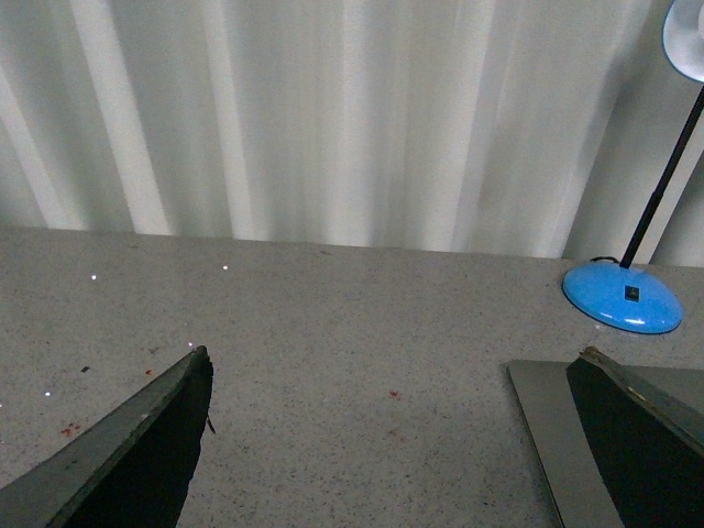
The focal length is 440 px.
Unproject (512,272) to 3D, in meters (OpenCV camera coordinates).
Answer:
(0.225, 0.003, 0.614)

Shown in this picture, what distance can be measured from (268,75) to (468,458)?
1.591 feet

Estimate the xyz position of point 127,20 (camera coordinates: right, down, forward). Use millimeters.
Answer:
(-266, -295, 514)

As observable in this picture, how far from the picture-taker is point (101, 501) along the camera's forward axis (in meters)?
0.06

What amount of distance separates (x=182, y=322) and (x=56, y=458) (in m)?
0.45

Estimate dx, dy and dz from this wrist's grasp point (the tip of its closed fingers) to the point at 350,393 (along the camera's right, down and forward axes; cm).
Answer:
(-1.0, 9.4, 31.0)

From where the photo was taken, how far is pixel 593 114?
1.753 feet

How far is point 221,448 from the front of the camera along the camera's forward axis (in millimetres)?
355

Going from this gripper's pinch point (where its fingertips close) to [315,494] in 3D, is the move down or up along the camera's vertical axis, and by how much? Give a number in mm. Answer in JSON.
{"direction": "down", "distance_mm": 145}

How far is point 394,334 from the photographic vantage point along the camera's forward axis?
1.600 ft

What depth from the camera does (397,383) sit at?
0.42 meters

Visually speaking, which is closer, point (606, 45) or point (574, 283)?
point (606, 45)

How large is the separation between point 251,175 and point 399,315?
0.28 metres

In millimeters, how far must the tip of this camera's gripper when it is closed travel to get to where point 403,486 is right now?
274

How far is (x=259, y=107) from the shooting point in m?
0.56

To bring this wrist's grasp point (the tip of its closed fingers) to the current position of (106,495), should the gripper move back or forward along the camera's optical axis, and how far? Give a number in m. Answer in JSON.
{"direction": "back", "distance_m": 0.040}

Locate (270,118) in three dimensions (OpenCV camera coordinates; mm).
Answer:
(-108, -200, 578)

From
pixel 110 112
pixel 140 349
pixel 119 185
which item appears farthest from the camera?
pixel 119 185

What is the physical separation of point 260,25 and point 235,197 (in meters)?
0.22

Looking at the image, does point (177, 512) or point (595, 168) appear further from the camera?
point (595, 168)

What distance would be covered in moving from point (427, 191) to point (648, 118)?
29.1 cm

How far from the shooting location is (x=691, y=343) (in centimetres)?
49.9

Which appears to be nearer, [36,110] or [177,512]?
[177,512]

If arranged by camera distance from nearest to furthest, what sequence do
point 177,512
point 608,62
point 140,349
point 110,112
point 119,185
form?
point 177,512 < point 140,349 < point 608,62 < point 110,112 < point 119,185

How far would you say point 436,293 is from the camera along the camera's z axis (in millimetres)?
559

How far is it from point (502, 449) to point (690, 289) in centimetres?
42.8

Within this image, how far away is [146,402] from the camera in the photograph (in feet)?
0.25
